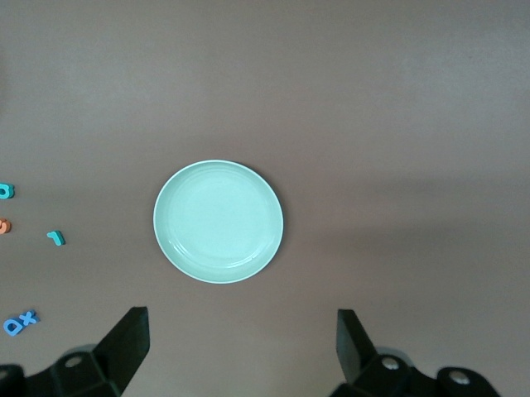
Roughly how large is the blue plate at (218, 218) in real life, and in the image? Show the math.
True size ≈ 19.8 cm
Opposite edges: (172, 176), (263, 267)
Size in the image = √((263 - 172)² + (267 - 176)²) = 129 px
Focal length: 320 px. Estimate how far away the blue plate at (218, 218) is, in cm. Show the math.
Depth = focal length · true size / size in the image = 320 · 19.8 / 129 = 49.1 cm
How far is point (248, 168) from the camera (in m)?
0.47
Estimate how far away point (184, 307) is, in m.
0.55
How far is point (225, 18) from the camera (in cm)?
44.3
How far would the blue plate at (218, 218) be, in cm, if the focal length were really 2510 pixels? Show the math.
Depth = focal length · true size / size in the image = 2510 · 19.8 / 129 = 385.3 cm
